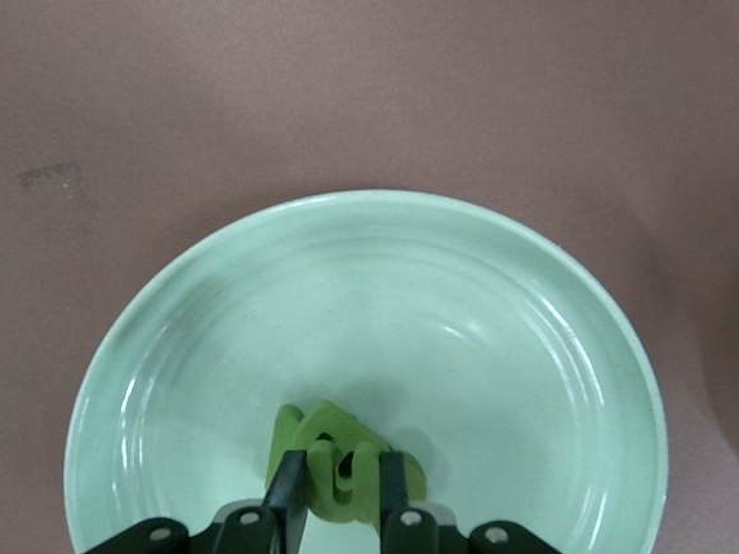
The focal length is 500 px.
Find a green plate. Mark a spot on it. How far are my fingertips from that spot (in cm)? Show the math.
Where the fingertips would meet: at (341, 504), depth ~ 16.4 cm
Green plate: at (418, 310), depth ~ 17.3 cm
Ahead = object depth - fingertip depth = 17.3 - 16.4 = 0.9 cm
Right of the fingertips ~ 2.6 cm
Down from the fingertips ~ -6.4 cm
Total distance = sqrt(ahead**2 + right**2 + down**2) = sqrt(0.9**2 + 2.6**2 + (-6.4)**2) = 7.0 cm
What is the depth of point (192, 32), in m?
0.158
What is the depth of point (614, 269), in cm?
18.0
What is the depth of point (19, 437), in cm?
17.7
